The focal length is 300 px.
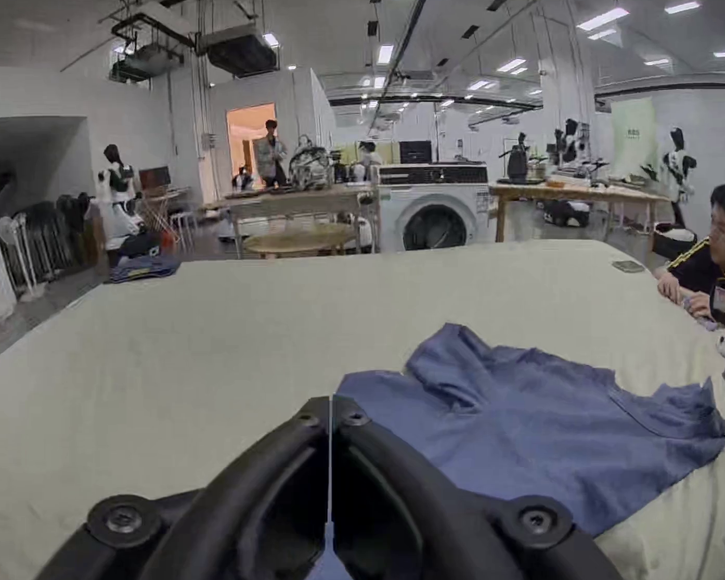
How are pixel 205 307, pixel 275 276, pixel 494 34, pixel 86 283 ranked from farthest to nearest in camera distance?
pixel 494 34 > pixel 86 283 > pixel 275 276 > pixel 205 307

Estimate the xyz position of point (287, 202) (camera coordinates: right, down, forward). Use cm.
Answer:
(-39.3, -46.9, 149.3)

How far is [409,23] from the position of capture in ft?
13.62

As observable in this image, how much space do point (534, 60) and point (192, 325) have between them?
8665 millimetres

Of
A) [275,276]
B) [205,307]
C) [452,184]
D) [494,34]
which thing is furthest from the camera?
[494,34]

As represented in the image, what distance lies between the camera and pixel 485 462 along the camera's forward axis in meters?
0.30

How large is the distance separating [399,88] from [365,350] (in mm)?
9085

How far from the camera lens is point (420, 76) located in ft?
23.43

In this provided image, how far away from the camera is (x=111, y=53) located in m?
2.86

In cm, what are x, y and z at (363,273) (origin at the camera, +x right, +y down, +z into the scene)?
(0.3, -4.8, 85.1)

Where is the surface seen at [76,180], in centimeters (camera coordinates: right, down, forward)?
(-456.9, -170.8, 299.8)

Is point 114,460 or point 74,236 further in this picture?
point 74,236

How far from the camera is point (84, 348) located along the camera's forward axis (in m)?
0.44

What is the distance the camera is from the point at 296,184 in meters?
1.61

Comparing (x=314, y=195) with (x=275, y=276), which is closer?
(x=275, y=276)

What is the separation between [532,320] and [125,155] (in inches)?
233.67

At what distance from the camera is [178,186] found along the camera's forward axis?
5.00 metres

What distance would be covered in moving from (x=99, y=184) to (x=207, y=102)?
3834mm

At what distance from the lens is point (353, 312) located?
639 mm

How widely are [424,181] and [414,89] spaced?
805.0cm

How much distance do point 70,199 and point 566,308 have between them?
5.46 meters

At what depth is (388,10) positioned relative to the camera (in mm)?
5505

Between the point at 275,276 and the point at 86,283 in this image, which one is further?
the point at 86,283
